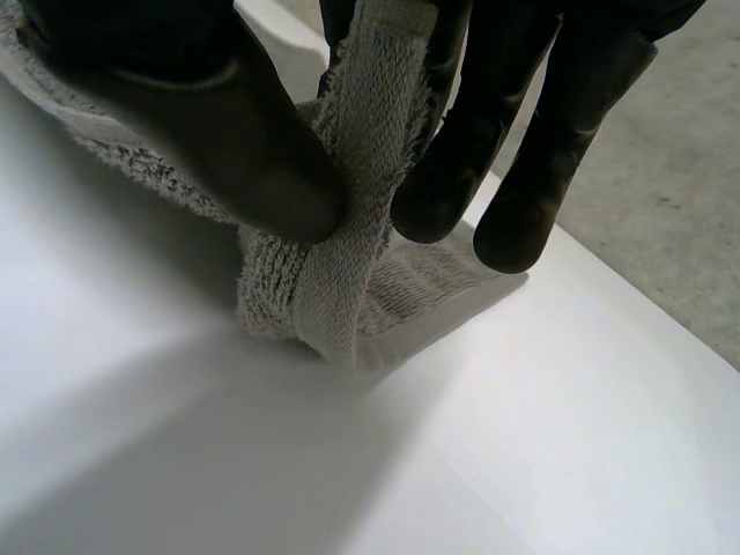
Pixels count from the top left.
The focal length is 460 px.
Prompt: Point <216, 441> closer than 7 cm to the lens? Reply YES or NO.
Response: NO

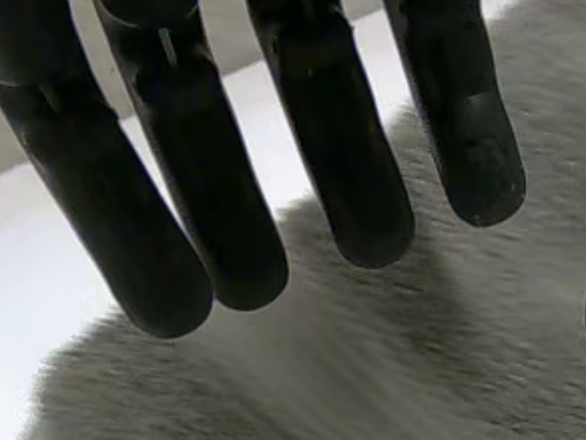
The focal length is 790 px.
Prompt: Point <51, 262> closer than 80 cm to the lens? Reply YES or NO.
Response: YES

